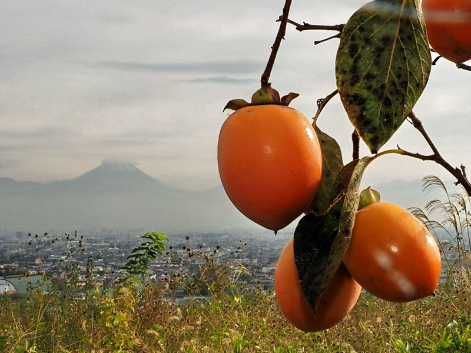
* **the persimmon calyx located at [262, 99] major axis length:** 2.1 in.
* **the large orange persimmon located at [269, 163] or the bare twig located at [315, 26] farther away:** The bare twig.
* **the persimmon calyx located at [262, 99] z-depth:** 22.5 in.
